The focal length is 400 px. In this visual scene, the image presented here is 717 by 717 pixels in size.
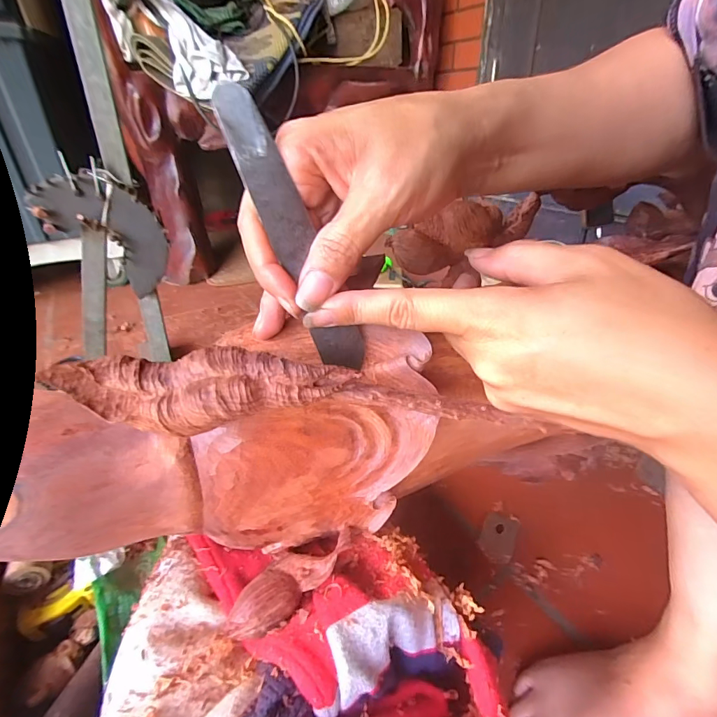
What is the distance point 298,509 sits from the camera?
0.209m

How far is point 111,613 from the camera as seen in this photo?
30.2cm

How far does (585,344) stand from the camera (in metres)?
0.144

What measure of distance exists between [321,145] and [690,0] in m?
0.225

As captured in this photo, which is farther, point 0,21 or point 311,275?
point 0,21

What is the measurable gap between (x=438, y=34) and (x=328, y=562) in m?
1.307

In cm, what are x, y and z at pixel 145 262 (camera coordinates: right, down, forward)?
(-26.1, -11.7, 49.4)

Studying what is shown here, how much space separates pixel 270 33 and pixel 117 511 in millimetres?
1068

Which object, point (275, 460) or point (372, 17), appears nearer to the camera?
point (275, 460)

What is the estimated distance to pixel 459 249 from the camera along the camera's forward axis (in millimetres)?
267

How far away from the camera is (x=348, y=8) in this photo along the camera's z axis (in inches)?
39.59

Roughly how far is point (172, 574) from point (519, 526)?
34.8 cm

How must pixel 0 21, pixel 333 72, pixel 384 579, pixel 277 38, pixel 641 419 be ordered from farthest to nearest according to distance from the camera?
1. pixel 333 72
2. pixel 277 38
3. pixel 0 21
4. pixel 384 579
5. pixel 641 419

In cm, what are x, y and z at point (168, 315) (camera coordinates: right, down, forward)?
(-42.6, -9.6, 90.5)

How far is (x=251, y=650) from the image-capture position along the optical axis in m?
0.203

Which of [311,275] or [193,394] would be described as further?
[311,275]

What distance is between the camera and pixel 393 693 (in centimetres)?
19.9

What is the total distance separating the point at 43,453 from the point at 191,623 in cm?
11.9

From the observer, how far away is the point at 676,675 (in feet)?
0.865

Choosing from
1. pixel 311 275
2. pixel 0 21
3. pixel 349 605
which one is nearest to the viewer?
pixel 311 275

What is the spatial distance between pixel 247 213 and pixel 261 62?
84.8 centimetres

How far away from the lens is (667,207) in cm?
38.7

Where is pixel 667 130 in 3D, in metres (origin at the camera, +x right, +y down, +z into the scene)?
(0.182, -0.135, 0.239)
